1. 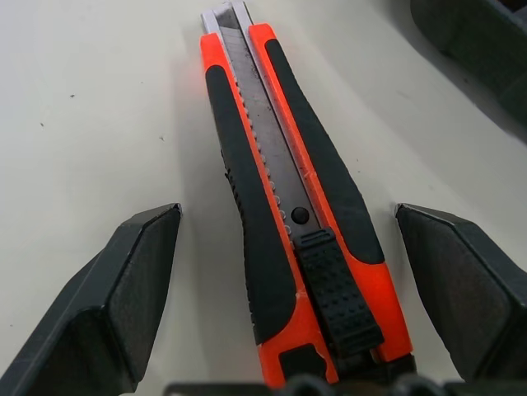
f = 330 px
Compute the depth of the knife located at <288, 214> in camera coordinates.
8.8 cm
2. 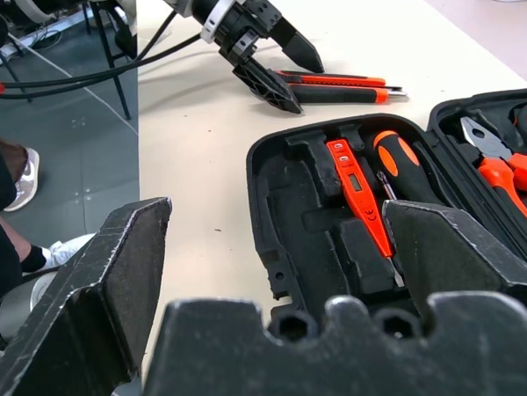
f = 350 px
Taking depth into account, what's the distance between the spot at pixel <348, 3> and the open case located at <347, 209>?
35.6 cm
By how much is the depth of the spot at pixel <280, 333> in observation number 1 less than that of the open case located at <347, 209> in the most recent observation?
18.2 cm
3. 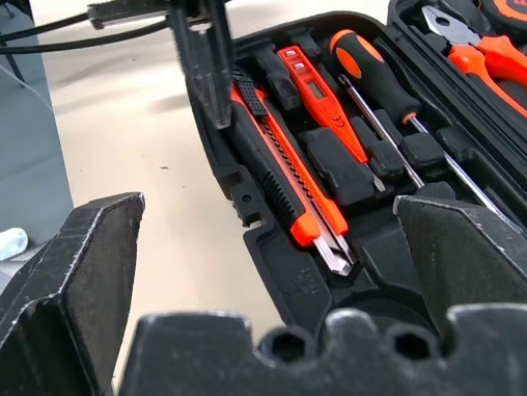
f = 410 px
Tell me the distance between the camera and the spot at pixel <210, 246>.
22.3 cm
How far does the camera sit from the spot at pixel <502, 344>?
5.0 cm
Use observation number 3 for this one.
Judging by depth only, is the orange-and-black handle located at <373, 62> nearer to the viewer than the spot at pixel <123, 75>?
Yes
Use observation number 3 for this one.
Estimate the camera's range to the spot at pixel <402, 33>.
27.2 cm
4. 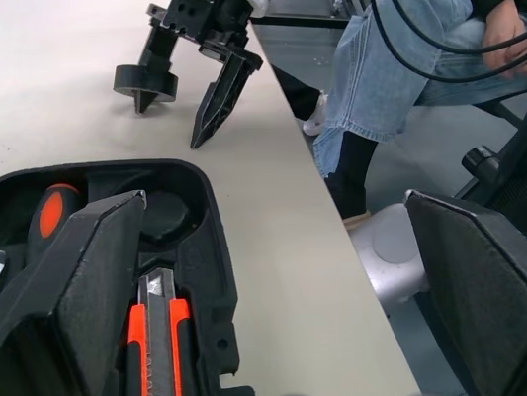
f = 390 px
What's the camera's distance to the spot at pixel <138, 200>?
10.0 cm
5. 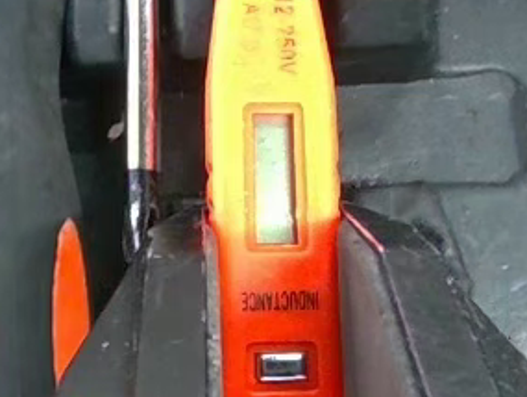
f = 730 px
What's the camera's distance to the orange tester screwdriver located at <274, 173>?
9.2 cm
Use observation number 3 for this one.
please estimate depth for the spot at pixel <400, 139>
23.5 cm
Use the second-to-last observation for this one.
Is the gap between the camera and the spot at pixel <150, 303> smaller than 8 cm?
No
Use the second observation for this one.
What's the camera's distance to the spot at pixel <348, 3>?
47.7 cm
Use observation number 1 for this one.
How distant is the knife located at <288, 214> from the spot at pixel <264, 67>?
5.1 cm
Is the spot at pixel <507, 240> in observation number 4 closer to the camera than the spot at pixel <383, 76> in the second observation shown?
Yes
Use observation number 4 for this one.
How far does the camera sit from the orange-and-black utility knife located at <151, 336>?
17.4 cm
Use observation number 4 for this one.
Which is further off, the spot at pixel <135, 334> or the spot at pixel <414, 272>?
The spot at pixel <414, 272>
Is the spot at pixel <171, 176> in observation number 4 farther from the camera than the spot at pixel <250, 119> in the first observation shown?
Yes
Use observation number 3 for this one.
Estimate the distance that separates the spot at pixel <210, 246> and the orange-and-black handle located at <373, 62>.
15.2 cm
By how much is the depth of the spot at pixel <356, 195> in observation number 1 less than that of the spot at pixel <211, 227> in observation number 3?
14.4 cm
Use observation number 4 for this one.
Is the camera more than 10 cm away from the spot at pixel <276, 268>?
Yes
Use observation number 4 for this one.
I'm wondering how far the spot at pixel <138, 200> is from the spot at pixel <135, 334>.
9.9 cm
